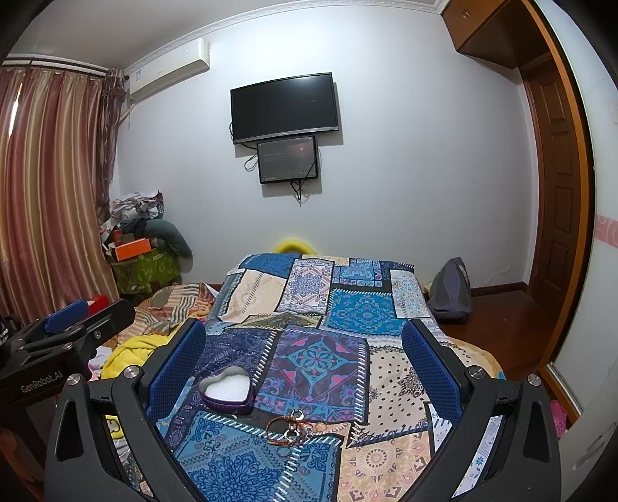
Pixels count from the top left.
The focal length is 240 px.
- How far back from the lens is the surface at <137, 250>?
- 55.5 inches
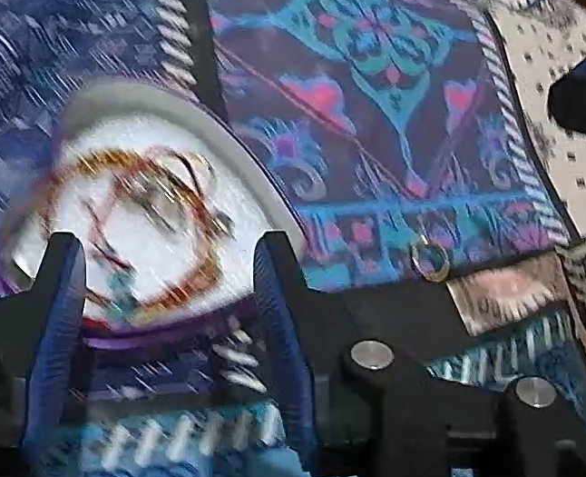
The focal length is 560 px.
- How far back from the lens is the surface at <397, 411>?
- 3.0 inches
